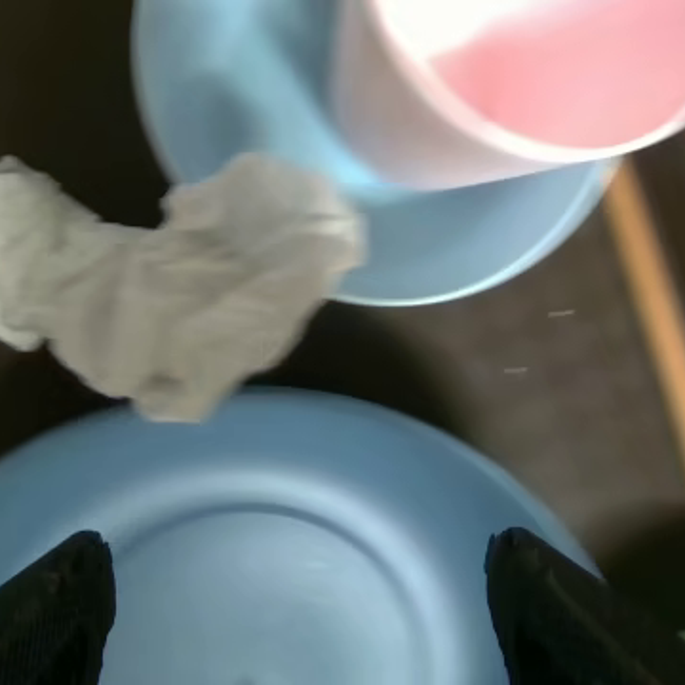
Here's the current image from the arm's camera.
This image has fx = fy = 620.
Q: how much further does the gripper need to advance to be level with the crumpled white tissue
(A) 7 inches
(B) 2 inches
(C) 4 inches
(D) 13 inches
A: B
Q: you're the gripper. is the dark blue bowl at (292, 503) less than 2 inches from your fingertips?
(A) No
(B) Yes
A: A
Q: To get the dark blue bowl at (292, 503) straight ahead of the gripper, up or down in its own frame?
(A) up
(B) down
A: B
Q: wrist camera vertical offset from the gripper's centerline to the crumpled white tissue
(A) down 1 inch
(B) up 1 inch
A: B
